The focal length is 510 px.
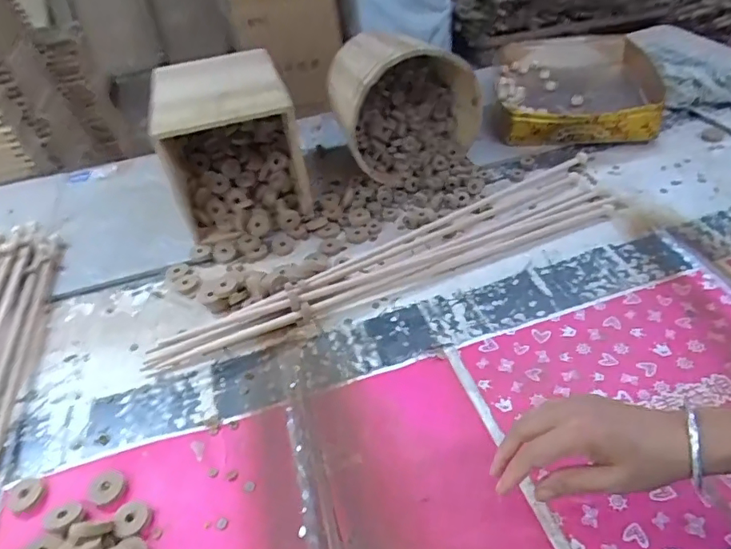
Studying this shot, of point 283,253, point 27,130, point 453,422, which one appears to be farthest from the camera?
point 27,130

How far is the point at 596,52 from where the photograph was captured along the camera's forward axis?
1130mm

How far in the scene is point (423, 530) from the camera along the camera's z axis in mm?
473

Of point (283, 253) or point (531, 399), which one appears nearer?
point (531, 399)

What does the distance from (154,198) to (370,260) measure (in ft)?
1.503

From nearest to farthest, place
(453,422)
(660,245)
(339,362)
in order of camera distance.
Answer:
(453,422)
(339,362)
(660,245)

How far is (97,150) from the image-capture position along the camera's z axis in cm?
169.3

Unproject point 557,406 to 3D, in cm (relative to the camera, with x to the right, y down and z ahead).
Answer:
(15.5, 10.7, 41.5)

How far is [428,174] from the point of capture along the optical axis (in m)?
0.882

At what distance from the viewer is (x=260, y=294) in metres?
0.699

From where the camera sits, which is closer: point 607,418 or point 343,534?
point 607,418

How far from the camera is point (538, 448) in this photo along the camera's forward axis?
0.405 metres

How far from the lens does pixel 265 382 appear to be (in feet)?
2.038

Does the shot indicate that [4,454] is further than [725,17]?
No

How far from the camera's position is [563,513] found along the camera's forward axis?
471 mm

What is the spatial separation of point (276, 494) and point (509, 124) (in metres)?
0.710

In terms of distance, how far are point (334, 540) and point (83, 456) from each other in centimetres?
30.1

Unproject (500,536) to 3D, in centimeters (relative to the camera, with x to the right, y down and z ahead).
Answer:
(12.2, 23.7, 46.3)

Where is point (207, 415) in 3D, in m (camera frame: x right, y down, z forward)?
(-0.183, 0.164, 0.595)

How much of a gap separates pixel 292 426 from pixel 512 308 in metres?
0.312

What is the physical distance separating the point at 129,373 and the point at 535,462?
19.74 inches

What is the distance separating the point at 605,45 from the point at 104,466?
1.221 m

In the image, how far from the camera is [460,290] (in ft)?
2.265
